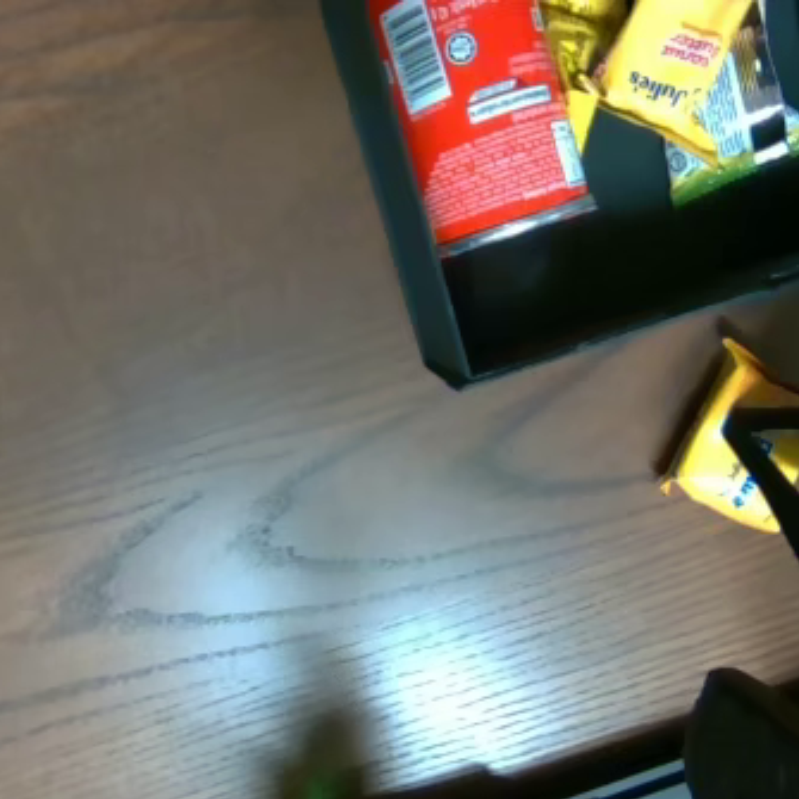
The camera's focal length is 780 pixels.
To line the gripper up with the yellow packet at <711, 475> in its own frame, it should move 173 mm right and 99 mm down.
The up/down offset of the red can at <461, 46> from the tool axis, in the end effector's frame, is 74 mm up.
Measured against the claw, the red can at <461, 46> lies right.
